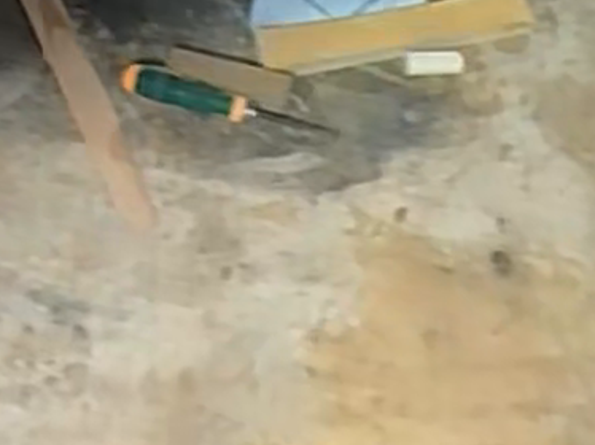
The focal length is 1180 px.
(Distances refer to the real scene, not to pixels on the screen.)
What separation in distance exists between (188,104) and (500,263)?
0.214m

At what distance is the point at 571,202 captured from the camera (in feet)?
2.434

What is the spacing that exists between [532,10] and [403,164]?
151 millimetres

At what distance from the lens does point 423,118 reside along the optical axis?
2.515ft

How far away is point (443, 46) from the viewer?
2.550 ft

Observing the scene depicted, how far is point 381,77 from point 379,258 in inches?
5.23

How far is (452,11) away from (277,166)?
16.2cm

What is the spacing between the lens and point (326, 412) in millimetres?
666

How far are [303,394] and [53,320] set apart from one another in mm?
150

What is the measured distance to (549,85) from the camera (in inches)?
30.72

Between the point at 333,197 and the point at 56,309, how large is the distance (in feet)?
0.591

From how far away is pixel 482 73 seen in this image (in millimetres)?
778

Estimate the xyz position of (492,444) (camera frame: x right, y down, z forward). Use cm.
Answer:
(10.6, 12.0, 66.3)

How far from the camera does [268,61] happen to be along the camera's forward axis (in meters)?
0.766

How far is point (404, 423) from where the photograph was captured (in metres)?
0.666

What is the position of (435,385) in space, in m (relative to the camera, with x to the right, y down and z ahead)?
(0.077, 0.090, 0.677)

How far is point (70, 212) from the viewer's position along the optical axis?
0.719m

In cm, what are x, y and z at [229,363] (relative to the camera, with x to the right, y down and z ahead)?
(-3.9, 7.9, 68.0)
